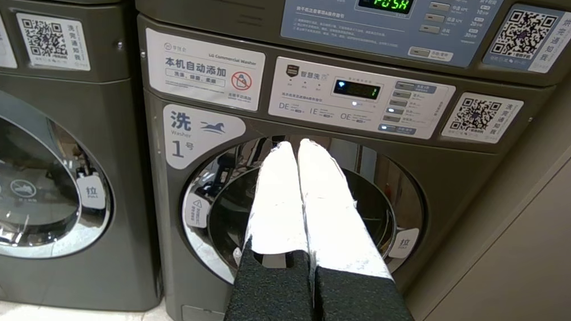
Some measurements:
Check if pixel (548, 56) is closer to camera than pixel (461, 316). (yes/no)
Yes.
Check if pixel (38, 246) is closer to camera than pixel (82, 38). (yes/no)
No.
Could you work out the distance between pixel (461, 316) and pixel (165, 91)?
Just about 37.3 inches.
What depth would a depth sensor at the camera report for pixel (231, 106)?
Looks like 24.4 inches.
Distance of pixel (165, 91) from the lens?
Looks like 24.3 inches.
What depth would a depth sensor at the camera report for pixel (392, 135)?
That's 25.3 inches.
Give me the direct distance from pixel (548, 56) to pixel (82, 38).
Roughly 28.1 inches in a straight line.
